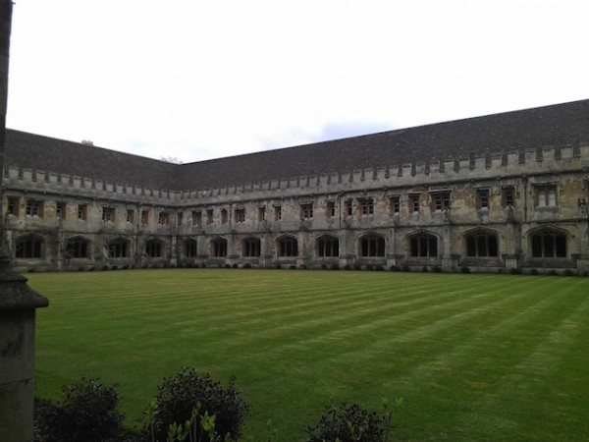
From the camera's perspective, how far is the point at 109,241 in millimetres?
37750

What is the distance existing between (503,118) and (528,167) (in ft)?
20.0

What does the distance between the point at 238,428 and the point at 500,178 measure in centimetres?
2903

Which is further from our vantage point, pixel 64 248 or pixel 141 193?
pixel 141 193

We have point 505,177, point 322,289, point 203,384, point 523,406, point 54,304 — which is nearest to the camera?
point 203,384

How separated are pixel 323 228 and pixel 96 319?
90.3ft

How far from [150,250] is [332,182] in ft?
59.7

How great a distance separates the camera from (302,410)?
4742 mm

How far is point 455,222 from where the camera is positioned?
3053cm

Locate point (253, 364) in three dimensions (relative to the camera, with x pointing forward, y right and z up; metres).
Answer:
(6.24, -0.55, -1.96)

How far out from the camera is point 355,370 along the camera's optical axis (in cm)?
599

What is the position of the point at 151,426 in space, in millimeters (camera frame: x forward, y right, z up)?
(3047, -948, -1365)

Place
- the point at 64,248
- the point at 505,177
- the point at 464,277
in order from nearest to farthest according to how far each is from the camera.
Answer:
1. the point at 464,277
2. the point at 505,177
3. the point at 64,248

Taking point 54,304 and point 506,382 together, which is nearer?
point 506,382

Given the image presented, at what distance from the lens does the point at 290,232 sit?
125 ft

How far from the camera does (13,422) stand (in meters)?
3.35

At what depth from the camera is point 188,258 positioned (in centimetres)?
4334

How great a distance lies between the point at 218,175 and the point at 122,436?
4174cm

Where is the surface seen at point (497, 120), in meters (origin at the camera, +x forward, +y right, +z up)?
(32.84, 14.50, 7.20)

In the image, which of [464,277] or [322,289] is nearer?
[322,289]

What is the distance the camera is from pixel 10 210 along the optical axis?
1254 inches

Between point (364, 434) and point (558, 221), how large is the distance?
2859 centimetres

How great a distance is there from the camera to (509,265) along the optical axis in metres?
27.9
